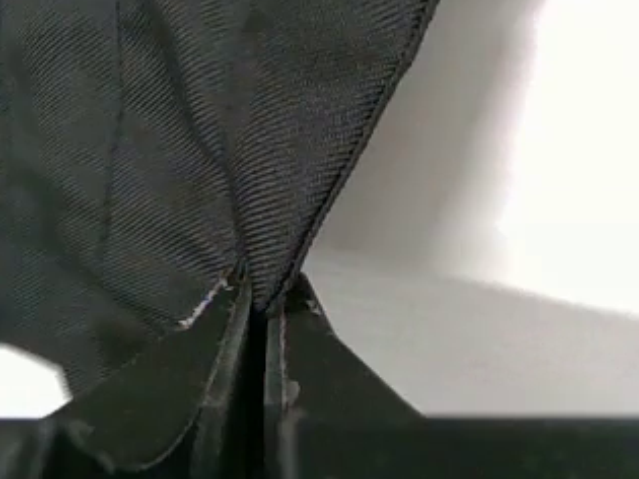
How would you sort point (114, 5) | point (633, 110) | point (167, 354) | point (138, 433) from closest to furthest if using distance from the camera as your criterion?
point (138, 433) → point (167, 354) → point (633, 110) → point (114, 5)

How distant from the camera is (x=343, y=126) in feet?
0.467

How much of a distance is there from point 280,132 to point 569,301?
6.6 centimetres

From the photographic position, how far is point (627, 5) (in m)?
0.132

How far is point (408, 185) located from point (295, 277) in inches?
1.74

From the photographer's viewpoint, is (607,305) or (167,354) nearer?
(167,354)

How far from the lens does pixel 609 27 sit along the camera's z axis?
0.442 ft

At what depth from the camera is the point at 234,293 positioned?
12.8 centimetres

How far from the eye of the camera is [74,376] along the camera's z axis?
9.28 inches

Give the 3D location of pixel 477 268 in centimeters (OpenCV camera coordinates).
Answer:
(3.3, 0.6, 16.8)

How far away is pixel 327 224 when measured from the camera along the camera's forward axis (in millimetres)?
185

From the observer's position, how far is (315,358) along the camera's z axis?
0.327ft

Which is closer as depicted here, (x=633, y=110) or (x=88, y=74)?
(x=633, y=110)

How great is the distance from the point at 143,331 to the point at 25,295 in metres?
0.051

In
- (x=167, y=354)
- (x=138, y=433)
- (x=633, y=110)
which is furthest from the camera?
(x=633, y=110)

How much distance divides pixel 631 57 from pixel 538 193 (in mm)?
31

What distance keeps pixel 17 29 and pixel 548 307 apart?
0.148m

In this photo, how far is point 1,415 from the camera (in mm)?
312

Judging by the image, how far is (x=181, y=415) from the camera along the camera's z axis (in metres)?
0.082

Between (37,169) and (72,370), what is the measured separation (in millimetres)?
61

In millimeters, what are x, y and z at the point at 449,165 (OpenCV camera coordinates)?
(26, -15, 162)

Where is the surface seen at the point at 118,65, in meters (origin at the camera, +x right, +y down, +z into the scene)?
(-0.048, -0.041, 0.187)

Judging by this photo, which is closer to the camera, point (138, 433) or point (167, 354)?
point (138, 433)
